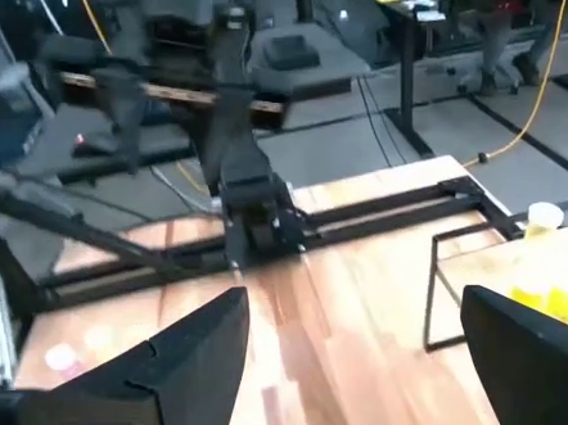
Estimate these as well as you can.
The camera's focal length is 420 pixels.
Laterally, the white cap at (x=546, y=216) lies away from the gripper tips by 0.184 metres to the right.
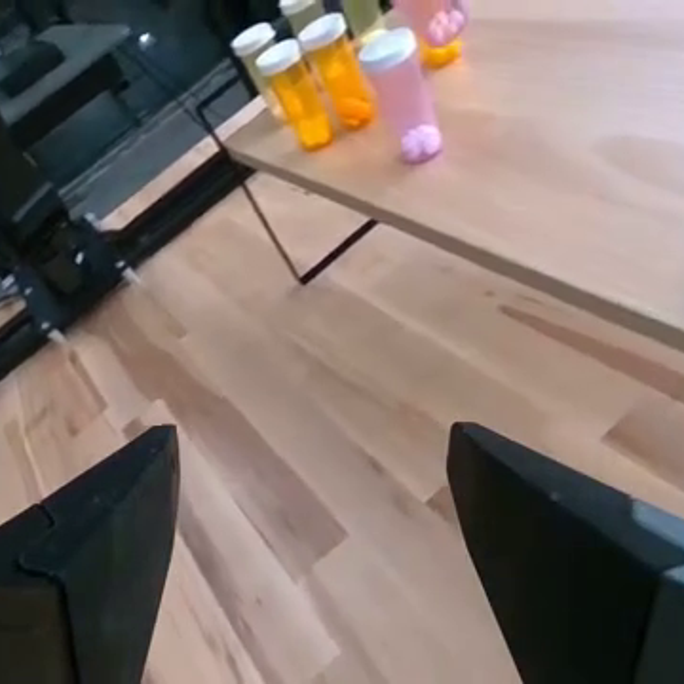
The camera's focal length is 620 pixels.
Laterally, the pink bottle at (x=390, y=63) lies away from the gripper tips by 0.047 metres to the right.
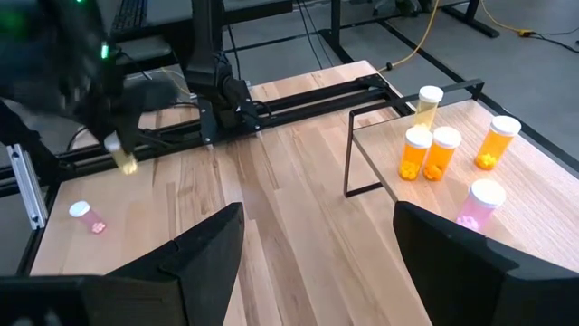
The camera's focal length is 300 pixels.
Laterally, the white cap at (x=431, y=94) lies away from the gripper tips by 0.151 metres to the right.
